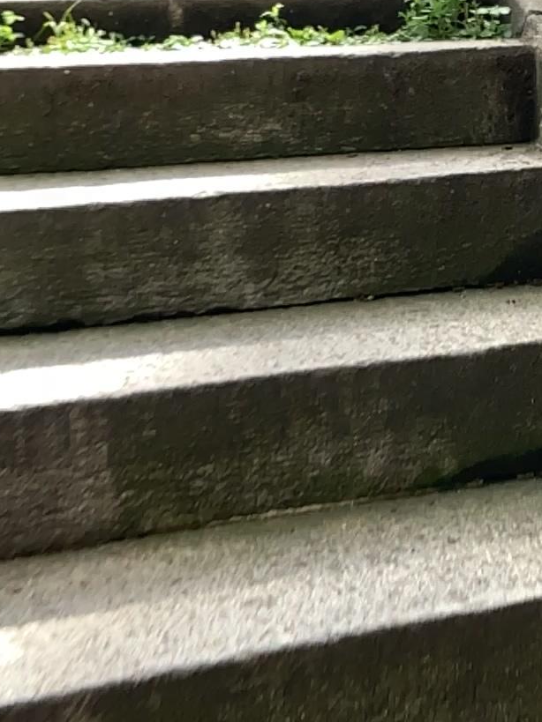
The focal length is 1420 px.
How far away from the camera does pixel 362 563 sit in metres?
1.57

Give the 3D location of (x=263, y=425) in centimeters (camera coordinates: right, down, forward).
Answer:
(-1, 8, 173)

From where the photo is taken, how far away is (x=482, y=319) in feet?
6.09

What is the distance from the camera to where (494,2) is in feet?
8.92

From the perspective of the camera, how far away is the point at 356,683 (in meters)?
1.46

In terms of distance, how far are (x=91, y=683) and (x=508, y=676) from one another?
44 cm

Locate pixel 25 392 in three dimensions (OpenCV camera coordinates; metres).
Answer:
(-0.28, 0.03, 1.67)

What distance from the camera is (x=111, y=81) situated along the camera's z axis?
2224 mm

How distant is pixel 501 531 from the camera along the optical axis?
5.37ft

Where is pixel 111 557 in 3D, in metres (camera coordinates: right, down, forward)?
(-0.18, 0.22, 1.64)

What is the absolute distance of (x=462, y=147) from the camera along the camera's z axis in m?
2.31

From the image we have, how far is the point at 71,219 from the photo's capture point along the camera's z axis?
1966 mm

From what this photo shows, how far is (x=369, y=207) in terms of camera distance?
2054mm
